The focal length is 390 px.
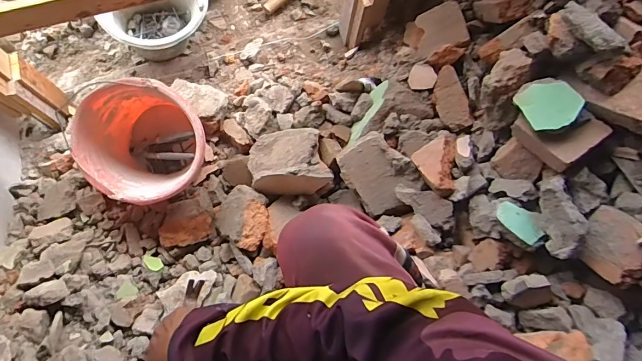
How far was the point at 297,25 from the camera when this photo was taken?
1132 mm

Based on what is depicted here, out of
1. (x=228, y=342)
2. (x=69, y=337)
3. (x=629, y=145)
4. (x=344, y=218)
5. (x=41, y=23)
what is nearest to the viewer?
(x=228, y=342)

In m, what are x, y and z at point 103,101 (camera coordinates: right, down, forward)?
(-0.434, -0.158, 0.752)

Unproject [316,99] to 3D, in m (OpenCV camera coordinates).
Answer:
(-0.011, -0.200, 0.964)

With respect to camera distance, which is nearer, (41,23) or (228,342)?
(228,342)

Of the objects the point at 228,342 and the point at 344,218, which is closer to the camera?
the point at 228,342

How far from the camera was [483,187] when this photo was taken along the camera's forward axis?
0.852 meters

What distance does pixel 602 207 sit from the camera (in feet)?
2.482

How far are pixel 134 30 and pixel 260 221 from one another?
24.88 inches

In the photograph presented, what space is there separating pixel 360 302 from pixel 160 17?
971mm

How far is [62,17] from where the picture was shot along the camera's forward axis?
613mm

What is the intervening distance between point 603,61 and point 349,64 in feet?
1.842

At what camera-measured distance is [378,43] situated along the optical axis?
1.074 m

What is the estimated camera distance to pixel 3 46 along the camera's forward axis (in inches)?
32.92

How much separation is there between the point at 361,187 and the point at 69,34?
0.916m

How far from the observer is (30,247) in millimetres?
721

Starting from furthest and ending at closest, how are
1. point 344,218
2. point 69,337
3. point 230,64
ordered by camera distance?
1. point 230,64
2. point 69,337
3. point 344,218

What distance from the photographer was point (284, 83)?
989 millimetres

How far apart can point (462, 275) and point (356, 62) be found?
59.7 centimetres

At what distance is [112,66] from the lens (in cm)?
103.6

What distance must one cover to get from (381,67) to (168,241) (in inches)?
26.15

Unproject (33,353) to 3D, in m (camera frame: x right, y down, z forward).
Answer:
(-0.470, 0.281, 0.626)

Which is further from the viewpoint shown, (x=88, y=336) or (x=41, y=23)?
(x=88, y=336)
